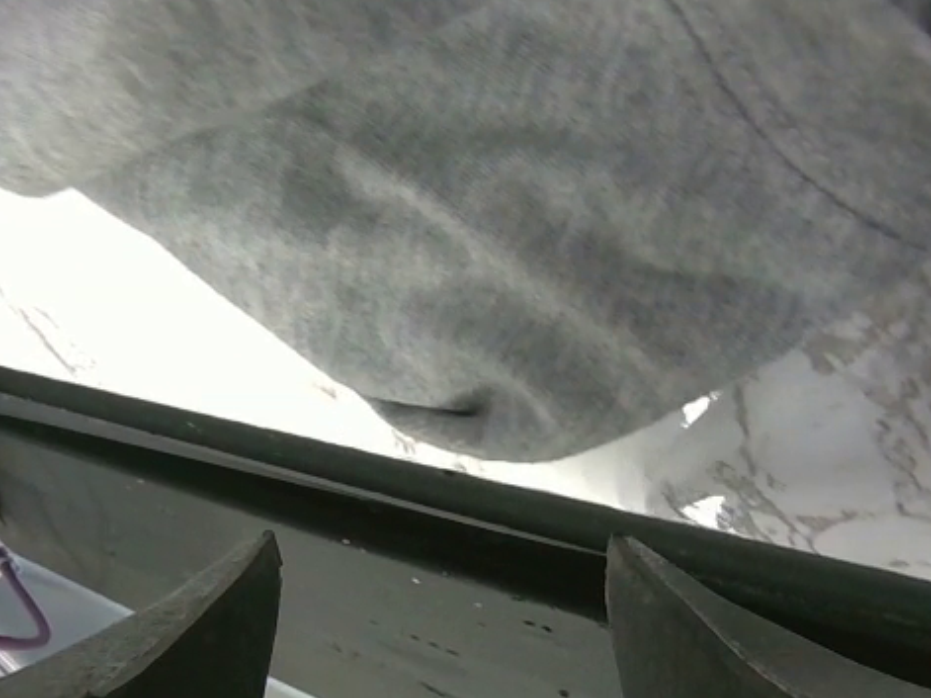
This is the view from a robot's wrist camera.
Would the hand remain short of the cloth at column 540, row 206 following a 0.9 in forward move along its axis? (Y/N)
N
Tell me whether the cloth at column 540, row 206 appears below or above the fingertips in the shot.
above
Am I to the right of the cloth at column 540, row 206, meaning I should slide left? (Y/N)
N
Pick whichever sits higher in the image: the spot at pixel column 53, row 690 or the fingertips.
the fingertips
